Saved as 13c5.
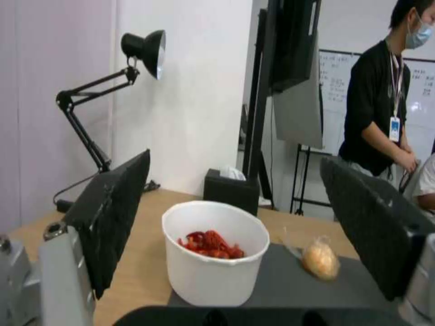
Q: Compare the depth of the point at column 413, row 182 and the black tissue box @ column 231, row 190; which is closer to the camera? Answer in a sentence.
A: The black tissue box @ column 231, row 190 is closest.
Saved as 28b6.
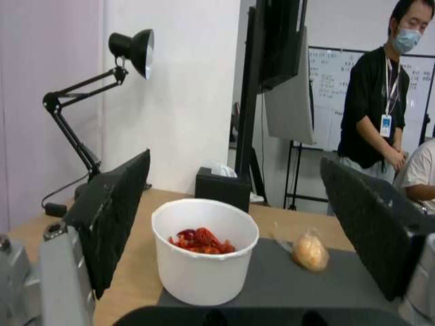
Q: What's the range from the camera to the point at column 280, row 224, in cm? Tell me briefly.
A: Maybe 75.9 centimetres.
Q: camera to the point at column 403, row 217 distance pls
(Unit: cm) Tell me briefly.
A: Around 7.8 centimetres.
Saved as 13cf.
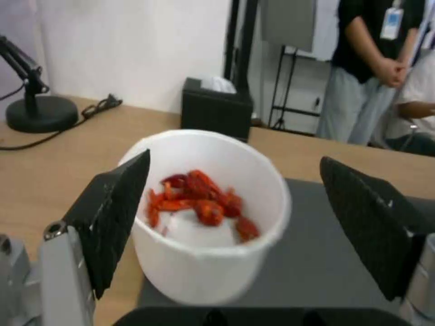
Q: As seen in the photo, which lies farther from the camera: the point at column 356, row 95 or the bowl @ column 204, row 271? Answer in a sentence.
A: It would be the point at column 356, row 95.
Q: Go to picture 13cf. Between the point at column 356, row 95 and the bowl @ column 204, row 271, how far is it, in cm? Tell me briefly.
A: Looks like 143.2 centimetres.
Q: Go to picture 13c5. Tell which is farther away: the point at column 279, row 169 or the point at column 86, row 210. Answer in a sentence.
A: The point at column 279, row 169 is more distant.
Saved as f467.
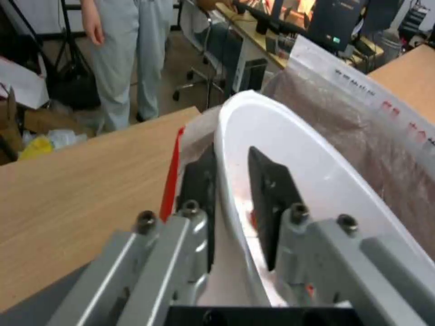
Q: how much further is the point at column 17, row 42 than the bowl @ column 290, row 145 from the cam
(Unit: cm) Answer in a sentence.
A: It's 157.2 centimetres farther away.
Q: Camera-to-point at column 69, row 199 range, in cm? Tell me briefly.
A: Around 45.8 centimetres.
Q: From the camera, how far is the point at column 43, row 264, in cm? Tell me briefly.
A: Approximately 38.1 centimetres.
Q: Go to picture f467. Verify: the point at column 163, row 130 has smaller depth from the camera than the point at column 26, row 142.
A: yes
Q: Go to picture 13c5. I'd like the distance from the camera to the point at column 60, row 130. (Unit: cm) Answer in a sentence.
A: The camera is 93.4 centimetres from the point at column 60, row 130.
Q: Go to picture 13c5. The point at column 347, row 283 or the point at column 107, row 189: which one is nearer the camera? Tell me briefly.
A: The point at column 107, row 189, I think.
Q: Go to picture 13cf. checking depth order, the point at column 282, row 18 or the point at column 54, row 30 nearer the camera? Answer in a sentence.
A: The closer one is the point at column 54, row 30.
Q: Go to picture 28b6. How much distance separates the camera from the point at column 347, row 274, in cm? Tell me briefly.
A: Looks like 54.2 centimetres.
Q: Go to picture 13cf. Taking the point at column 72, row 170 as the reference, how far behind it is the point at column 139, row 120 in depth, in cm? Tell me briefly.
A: 21.5 centimetres farther.
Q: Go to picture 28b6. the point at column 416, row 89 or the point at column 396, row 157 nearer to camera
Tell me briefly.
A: Looks like the point at column 396, row 157.
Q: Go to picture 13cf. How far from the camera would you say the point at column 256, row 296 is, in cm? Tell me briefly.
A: 29.2 centimetres.
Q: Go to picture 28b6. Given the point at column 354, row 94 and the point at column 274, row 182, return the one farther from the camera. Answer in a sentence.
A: The point at column 274, row 182 is farther.
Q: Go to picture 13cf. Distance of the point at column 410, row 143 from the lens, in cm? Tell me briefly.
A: Estimated at 169.0 centimetres.
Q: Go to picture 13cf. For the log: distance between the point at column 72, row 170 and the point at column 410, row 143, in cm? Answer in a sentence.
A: They're about 218.6 centimetres apart.
